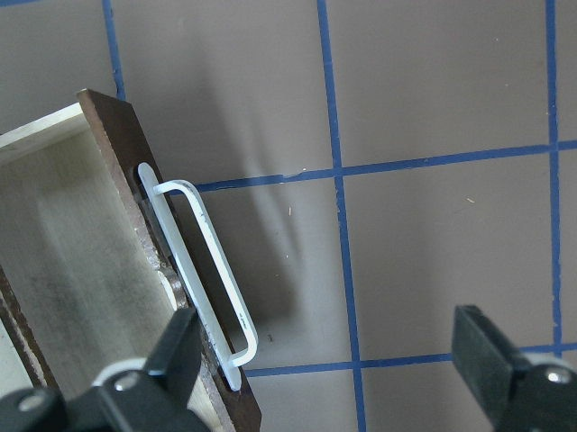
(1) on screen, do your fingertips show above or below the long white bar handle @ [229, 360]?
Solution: Above.
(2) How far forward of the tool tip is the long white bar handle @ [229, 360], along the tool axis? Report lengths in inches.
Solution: 7.0 inches.
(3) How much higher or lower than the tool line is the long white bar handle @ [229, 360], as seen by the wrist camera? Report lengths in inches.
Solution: Down: 5.0 inches.
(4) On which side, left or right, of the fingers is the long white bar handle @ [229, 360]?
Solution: Left.
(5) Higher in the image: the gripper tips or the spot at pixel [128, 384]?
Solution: The gripper tips.
